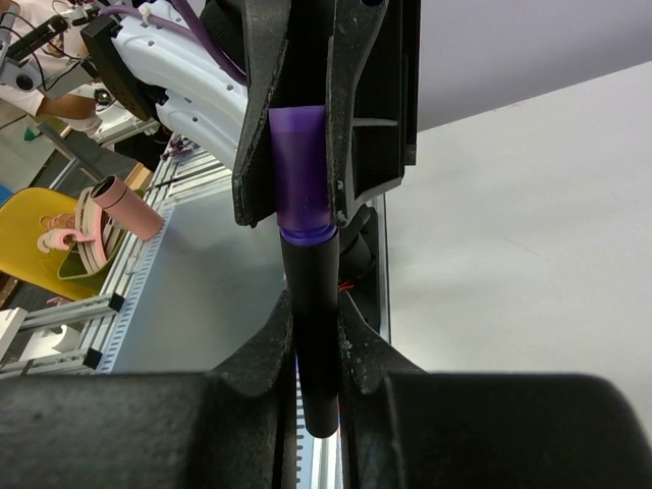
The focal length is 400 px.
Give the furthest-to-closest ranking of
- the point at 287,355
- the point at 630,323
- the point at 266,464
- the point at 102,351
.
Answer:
the point at 102,351
the point at 630,323
the point at 287,355
the point at 266,464

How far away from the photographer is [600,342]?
380 mm

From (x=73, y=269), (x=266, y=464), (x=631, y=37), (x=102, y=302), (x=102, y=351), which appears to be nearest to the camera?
(x=266, y=464)

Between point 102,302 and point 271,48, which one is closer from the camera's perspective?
point 271,48

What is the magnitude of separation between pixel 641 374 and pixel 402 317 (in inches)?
9.14

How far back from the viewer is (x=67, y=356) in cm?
68.1

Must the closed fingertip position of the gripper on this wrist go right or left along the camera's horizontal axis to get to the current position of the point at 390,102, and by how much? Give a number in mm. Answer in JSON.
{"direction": "right", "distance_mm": 26}

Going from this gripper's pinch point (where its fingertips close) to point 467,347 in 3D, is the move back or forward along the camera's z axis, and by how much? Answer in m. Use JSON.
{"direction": "forward", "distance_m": 0.282}

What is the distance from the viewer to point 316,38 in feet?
0.379

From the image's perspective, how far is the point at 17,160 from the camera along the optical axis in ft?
14.653

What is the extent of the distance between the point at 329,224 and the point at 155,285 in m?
0.710

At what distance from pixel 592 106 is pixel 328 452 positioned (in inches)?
22.50

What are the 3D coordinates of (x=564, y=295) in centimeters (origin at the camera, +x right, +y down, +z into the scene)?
(25.6, 5.3, 41.9)

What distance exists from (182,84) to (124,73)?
0.243ft

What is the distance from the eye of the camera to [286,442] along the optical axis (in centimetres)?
7.6

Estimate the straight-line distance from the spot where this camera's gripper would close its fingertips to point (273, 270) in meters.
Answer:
0.485

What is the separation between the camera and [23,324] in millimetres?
807

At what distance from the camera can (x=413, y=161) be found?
0.531 feet

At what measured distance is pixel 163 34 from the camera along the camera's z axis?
34.1cm

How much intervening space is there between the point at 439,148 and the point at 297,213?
0.583 metres

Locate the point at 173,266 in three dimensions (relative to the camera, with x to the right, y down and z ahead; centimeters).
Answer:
(-28.2, 3.9, 74.6)

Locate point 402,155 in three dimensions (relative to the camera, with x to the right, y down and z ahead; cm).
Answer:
(3.0, -3.4, 15.1)

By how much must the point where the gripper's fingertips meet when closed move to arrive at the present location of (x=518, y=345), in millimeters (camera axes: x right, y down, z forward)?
(203, 83, 261)

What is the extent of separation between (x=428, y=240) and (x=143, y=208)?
22.71 inches

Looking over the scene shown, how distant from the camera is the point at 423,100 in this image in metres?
0.695

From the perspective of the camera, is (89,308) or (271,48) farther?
(89,308)

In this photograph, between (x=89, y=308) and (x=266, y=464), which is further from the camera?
(x=89, y=308)
